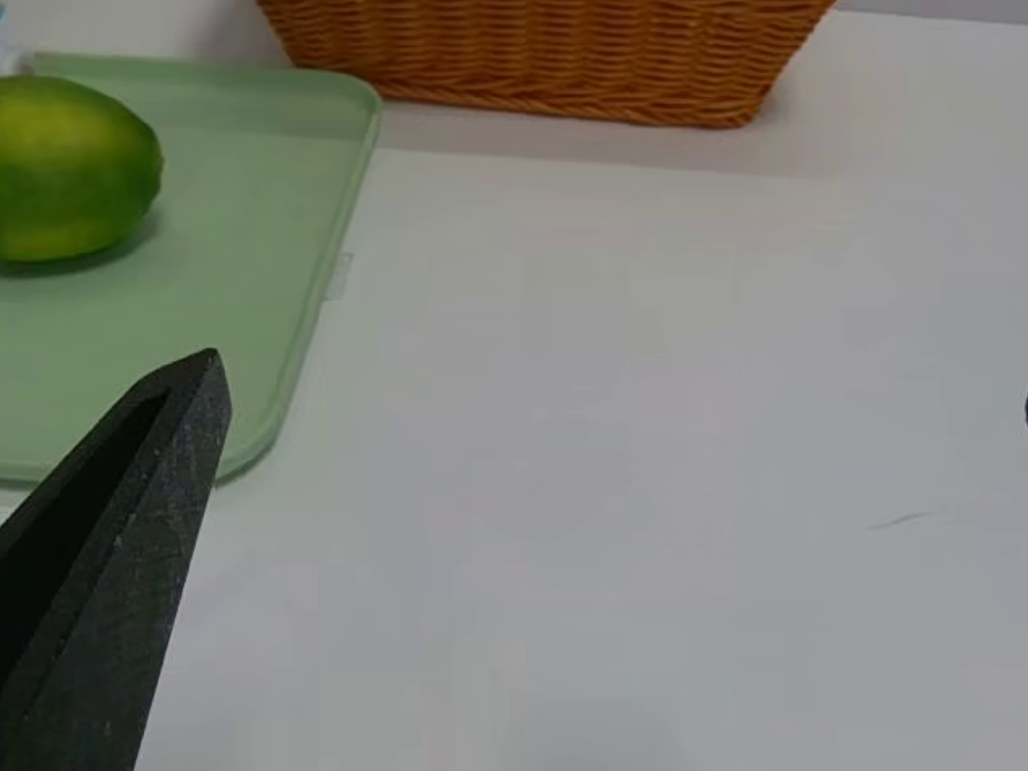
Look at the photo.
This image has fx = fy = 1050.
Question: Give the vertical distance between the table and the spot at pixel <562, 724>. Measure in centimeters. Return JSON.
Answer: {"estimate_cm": 0.0}

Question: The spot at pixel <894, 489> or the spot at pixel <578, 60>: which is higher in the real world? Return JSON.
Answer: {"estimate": "spot at pixel <578, 60>"}

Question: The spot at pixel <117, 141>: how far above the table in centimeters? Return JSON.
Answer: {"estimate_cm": 4.9}

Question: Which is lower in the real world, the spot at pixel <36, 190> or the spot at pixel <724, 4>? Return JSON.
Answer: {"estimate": "spot at pixel <36, 190>"}

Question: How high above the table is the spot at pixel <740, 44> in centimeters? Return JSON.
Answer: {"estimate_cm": 5.0}

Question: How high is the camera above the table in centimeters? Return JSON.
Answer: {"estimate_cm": 23.7}

